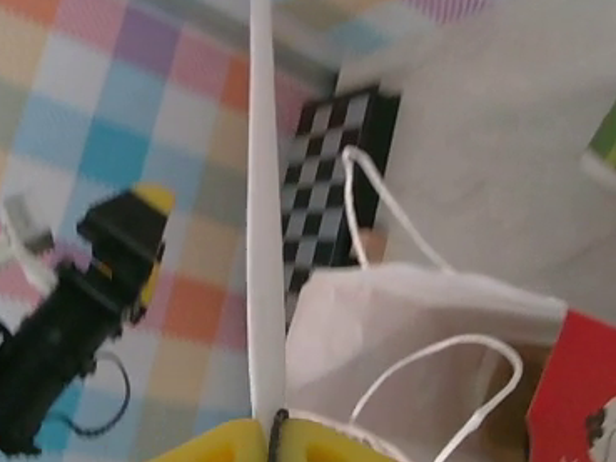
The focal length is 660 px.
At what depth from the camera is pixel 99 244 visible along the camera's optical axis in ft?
1.48

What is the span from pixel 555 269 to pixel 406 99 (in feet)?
1.13

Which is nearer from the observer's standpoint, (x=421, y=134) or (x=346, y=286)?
(x=346, y=286)

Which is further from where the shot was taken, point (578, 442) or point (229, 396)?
point (229, 396)

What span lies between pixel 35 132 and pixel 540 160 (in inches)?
23.76

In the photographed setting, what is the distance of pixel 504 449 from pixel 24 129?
2.161ft

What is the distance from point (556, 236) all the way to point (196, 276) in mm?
502

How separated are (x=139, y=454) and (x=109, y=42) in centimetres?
56.6

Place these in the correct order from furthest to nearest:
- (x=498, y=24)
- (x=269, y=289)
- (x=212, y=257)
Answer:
1. (x=212, y=257)
2. (x=498, y=24)
3. (x=269, y=289)

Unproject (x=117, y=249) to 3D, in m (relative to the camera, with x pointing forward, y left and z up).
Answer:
(0.453, 0.134, -0.013)

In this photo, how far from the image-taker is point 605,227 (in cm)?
61.0

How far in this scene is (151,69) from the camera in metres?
0.92

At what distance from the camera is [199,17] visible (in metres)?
0.94

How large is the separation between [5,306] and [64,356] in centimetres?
38.8

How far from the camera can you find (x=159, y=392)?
0.90 meters

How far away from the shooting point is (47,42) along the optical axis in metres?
0.83

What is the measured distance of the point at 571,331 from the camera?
32.3cm

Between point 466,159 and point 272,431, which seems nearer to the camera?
point 272,431

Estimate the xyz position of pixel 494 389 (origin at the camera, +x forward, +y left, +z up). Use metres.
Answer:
(0.599, -0.165, -0.141)

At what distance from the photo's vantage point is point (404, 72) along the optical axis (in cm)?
90.9

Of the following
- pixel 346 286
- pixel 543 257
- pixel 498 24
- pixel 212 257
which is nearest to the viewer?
pixel 346 286

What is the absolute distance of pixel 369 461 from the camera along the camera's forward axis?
0.255ft

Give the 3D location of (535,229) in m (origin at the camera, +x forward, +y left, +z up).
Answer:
(0.670, -0.225, 0.002)
